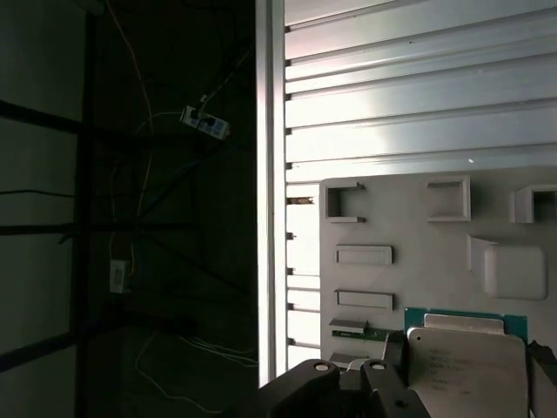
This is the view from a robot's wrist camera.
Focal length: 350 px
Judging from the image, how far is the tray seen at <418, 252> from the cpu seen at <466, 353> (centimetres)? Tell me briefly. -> Estimated: 19.7 centimetres.
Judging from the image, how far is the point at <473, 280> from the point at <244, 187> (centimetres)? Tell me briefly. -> Estimated: 102.8 centimetres.
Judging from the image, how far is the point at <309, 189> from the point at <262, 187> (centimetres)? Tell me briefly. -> Estimated: 5.4 centimetres.
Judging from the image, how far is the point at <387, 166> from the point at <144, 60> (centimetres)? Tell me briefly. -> Estimated: 147.1 centimetres.
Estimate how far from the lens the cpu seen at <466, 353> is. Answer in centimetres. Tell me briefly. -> Estimated at 13.4 centimetres.
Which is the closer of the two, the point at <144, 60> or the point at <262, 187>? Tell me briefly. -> The point at <262, 187>.
